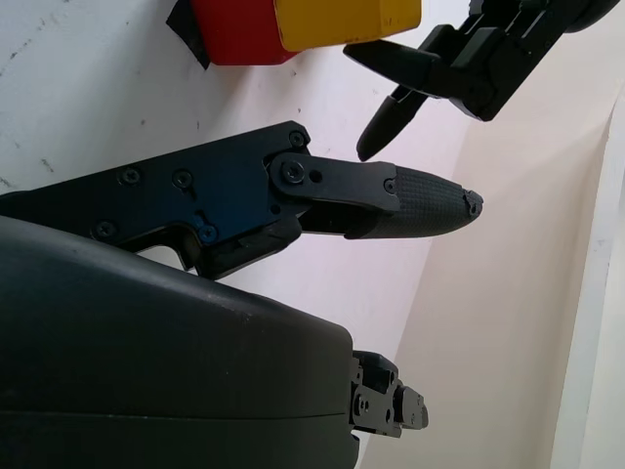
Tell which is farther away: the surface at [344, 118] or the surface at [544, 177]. The surface at [544, 177].
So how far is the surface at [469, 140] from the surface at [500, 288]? 19.8 cm.
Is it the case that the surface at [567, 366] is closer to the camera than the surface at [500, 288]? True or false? True.
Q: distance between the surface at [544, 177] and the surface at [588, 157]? 5.3 cm.
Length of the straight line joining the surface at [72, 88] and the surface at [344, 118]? 16.5 cm.
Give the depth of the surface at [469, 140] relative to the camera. 48.7 cm.
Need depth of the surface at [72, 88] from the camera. 11.5 cm.
